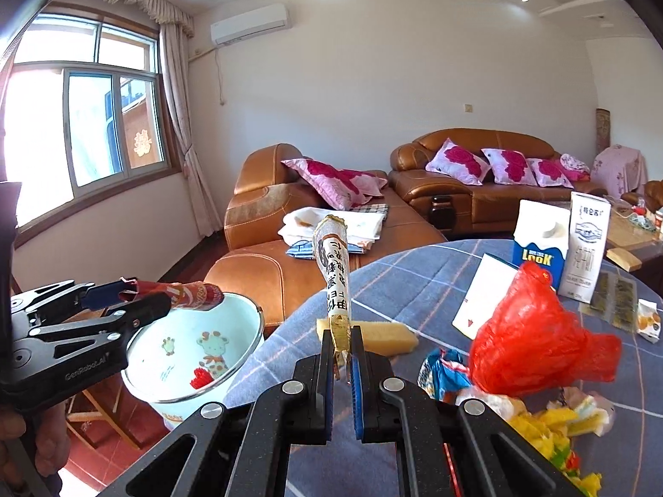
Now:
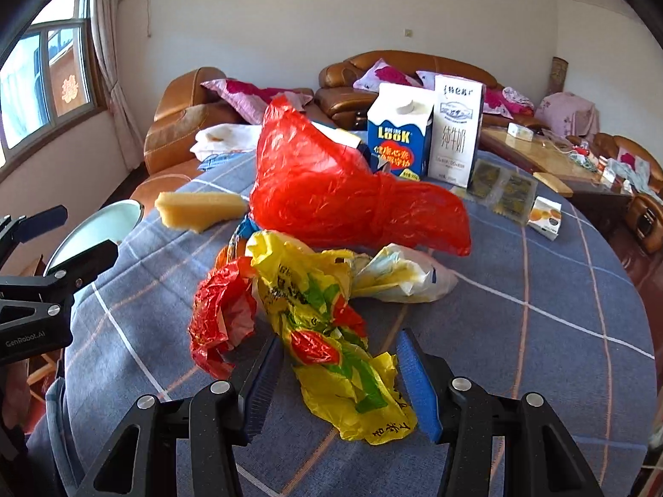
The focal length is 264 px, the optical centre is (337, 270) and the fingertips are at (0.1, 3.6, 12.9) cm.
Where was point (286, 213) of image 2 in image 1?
[508, 374]
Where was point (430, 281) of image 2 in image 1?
[611, 421]
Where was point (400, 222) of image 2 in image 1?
[583, 369]
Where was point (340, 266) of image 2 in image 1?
[563, 424]
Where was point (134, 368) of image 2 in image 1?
out of view
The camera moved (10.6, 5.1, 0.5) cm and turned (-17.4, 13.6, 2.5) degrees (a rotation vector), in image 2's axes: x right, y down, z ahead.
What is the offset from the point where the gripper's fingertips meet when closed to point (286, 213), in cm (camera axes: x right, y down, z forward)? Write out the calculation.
Same point in image 1: (508, 374)
Lens distortion: too large to triangulate
Depth by eye ≈ 15.5 cm
Right of the camera = (x − centre x) × depth ÷ focal length = (286 − 337) × 15.5 ÷ 264 = -3.0 cm
Down from the camera = (y − centre y) × depth ÷ focal length = (213 − 270) × 15.5 ÷ 264 = -3.3 cm
Offset = (right, down, depth) − fingertips = (-3.0, -3.3, 15.5) − (0.1, 3.6, 12.9) = (-3.1, -6.9, 2.6) cm
Would closing now pinch that exact spot? no
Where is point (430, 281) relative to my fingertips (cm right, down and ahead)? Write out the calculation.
Same point in image 1: (611, 421)
Lens distortion: too large to triangulate
Depth by eye ≈ 13.2 cm
Right of the camera ≈ 4.9 cm
Down from the camera ≈ 0.6 cm
Offset = (right, down, depth) − fingertips = (4.9, 0.6, 13.2) − (0.1, 3.6, 12.9) = (4.8, -3.0, 0.3) cm
Would closing now pinch that exact spot? no
